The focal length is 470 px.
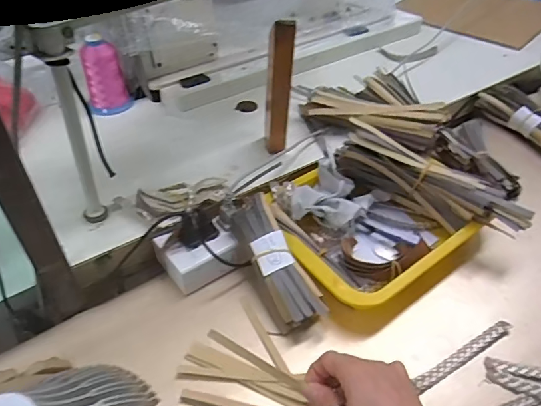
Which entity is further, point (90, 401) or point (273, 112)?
point (273, 112)

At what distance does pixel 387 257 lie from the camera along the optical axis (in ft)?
1.844

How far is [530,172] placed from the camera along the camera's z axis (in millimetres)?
650

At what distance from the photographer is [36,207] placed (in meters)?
0.413

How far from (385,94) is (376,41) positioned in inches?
8.76

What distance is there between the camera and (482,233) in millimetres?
580

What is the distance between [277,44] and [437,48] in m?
0.449

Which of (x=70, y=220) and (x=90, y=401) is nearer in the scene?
(x=90, y=401)

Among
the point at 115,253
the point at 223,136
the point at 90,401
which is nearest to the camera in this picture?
the point at 90,401

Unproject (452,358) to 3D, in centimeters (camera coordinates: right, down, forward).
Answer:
(18.0, 15.4, 47.0)

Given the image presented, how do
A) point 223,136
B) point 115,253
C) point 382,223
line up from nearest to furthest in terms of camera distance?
1. point 115,253
2. point 382,223
3. point 223,136

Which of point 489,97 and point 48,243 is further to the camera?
point 489,97

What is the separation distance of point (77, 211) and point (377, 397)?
410 millimetres

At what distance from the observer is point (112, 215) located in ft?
1.860

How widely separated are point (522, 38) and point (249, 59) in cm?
51.6

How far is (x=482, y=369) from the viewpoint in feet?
1.519

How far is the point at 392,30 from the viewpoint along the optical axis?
89.6 centimetres

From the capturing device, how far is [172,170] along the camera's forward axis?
24.93 inches

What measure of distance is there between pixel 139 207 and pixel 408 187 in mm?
327

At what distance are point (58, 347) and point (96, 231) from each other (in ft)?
0.440

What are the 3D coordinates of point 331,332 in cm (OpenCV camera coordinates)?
(6.4, 13.6, 49.9)

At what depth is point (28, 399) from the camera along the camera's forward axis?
158 millimetres

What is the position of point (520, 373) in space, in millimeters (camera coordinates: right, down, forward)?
(241, 163, 456)
